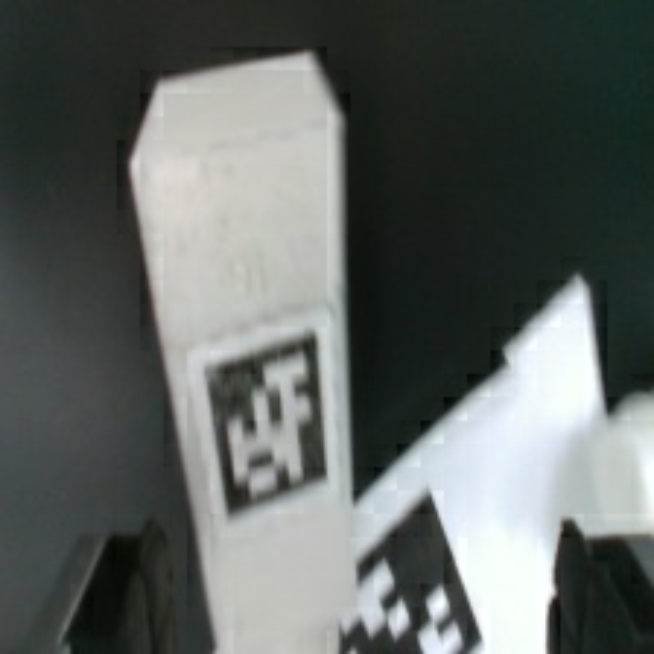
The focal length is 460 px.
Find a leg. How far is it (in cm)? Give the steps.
Position in the image: (249, 293)
Edge pixels: (166, 356), (347, 352)
Size in the image = sqrt((347 - 166)^2 + (356 - 352)^2) = 181 px
Physical size ≈ 3.1 cm
Depth = focal length * physical size / size in the image = 460 * 3.1 / 181 = 7.9 cm
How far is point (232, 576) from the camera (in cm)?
9.3
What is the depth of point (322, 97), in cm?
7.9
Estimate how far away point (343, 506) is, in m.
0.094
